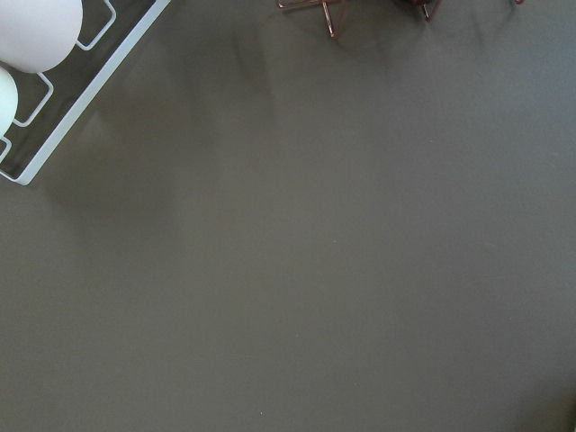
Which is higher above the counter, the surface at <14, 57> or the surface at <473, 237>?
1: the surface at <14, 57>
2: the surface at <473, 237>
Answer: 1
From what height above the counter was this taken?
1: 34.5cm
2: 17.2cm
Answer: 1
